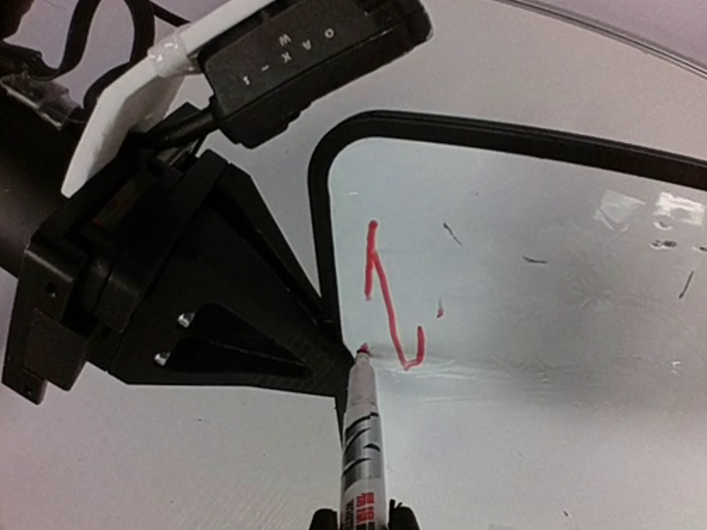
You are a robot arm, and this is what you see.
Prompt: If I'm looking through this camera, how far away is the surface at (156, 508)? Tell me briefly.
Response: Somewhere near 11.0 in.

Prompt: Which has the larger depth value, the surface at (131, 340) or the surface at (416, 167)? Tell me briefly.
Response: The surface at (131, 340), I'd say.

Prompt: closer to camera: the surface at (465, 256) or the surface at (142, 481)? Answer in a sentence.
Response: The nearer one is the surface at (465, 256).

